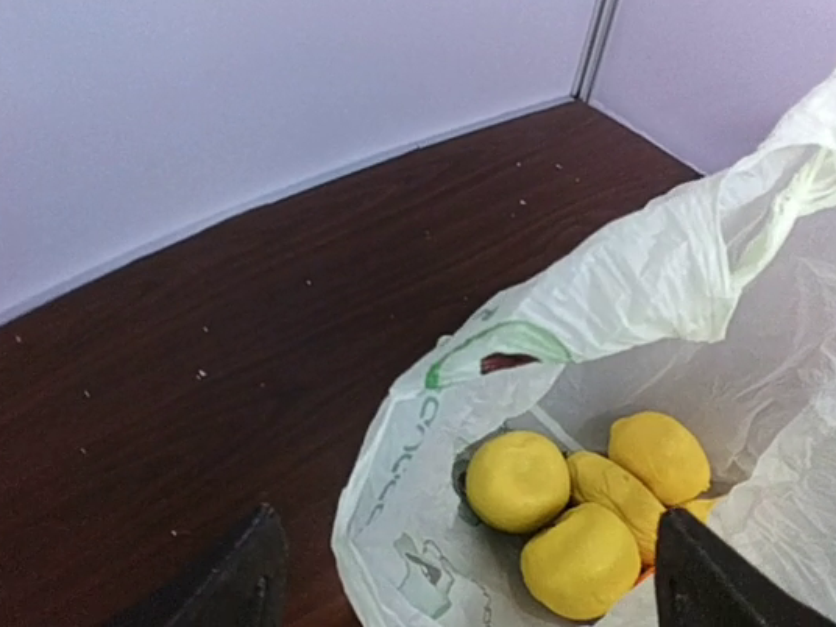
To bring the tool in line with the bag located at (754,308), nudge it right.
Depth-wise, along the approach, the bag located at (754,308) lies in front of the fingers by 9 inches.
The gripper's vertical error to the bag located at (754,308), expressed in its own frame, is 3 inches down.
